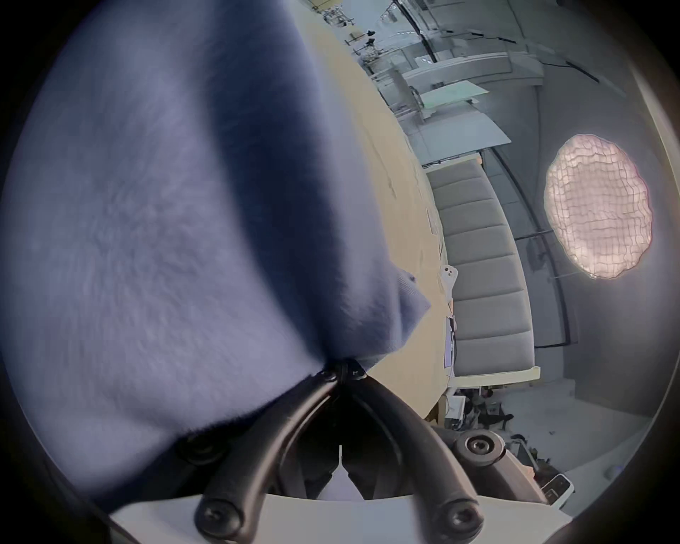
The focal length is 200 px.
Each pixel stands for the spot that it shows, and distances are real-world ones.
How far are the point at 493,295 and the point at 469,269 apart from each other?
157 mm

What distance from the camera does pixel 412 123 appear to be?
302.2 centimetres

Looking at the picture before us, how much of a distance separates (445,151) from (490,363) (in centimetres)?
278.4

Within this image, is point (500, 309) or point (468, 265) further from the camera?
point (468, 265)

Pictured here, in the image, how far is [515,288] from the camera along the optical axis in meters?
0.61

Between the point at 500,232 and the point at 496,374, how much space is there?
1.980 feet

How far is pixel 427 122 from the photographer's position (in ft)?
9.12

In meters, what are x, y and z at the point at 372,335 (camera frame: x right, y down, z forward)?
(0.018, 0.035, 0.107)

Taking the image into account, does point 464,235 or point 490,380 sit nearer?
point 490,380

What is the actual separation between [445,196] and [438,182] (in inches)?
4.51

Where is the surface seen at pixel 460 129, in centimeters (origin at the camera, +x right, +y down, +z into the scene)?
(185.9, -221.8, 224.5)

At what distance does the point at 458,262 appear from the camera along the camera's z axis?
798mm

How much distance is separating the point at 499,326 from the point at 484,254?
12.24 inches

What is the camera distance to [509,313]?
1.973ft

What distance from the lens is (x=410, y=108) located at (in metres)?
2.41

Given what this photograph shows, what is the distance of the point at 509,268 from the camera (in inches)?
25.57

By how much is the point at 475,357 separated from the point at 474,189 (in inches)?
32.07

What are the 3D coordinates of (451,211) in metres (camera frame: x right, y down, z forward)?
(0.560, -0.310, 0.890)

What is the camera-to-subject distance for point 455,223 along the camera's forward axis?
2.819 feet

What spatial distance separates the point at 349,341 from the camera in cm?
10.5
